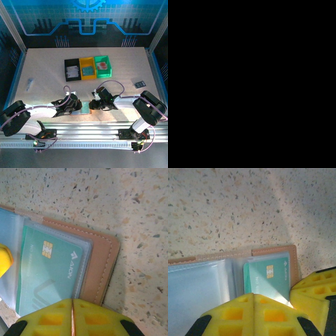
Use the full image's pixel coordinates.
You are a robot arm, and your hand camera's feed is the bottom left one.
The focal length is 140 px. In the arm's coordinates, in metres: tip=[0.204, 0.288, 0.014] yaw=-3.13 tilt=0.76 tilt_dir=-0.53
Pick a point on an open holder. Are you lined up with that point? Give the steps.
Open holder: at (99, 259)
Going straight down, the gripper lands at: (78, 302)
Offset right in the picture ≈ 0.017 m
Offset up in the picture ≈ 0.033 m
Picture right, in the arm's axes = (cos(yaw), sin(yaw)) = (cos(-3.13), sin(-3.13)) = (-1.000, -0.012)
Picture up, in the arm's axes = (-sin(yaw), cos(yaw)) = (0.012, -1.000)
Move = offset right × picture right + offset up × picture up = 0.017 × (-1.000, -0.012) + 0.033 × (0.012, -1.000) = (-0.017, -0.033) m
New position = tip + move = (0.204, 0.288) + (-0.017, -0.033) = (0.187, 0.255) m
Distance to move = √((-0.017)² + (-0.033)²) = 0.037 m
Lined up (within 0.02 m)? 0.037 ≥ 0.02, so no
